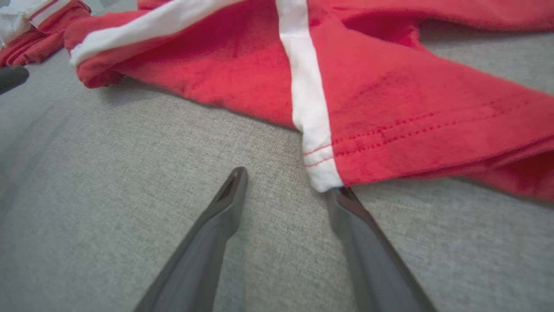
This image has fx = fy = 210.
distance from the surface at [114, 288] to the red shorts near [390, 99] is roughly 147mm
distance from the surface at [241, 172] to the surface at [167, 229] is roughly 46mm
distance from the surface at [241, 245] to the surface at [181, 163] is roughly 58mm
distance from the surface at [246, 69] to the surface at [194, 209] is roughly 84mm
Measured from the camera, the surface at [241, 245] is 90mm away.
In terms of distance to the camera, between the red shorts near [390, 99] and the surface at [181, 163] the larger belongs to the surface at [181, 163].
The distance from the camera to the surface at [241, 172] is 98mm.
